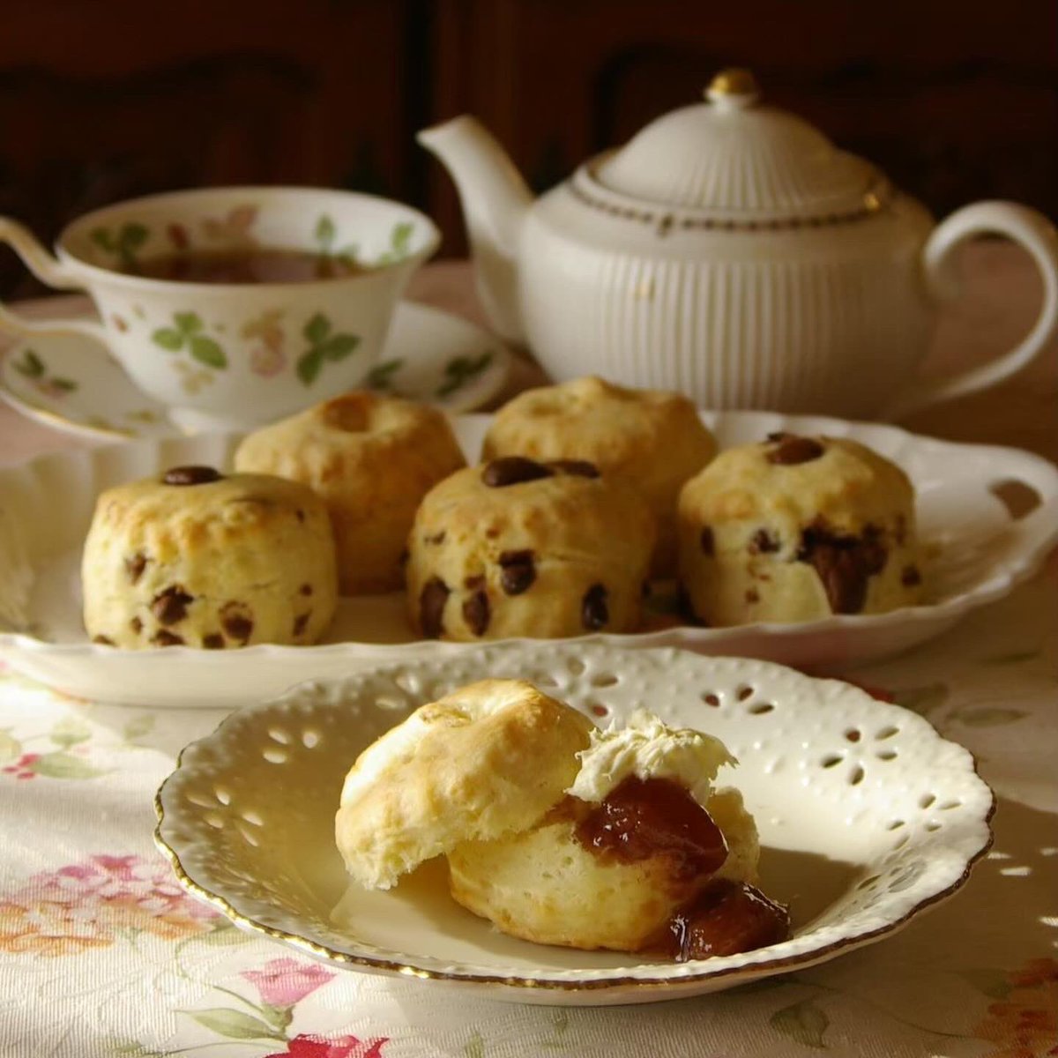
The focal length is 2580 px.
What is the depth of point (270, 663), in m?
0.642
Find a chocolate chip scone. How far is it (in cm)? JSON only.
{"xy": [208, 562], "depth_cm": 67.2}
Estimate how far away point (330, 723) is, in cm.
60.1
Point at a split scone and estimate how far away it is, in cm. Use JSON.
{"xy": [561, 826], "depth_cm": 53.5}
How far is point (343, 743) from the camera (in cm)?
59.9
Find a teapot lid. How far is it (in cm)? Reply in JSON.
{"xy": [741, 160], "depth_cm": 84.6}
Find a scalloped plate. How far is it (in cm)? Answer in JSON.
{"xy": [797, 783], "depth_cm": 59.2}
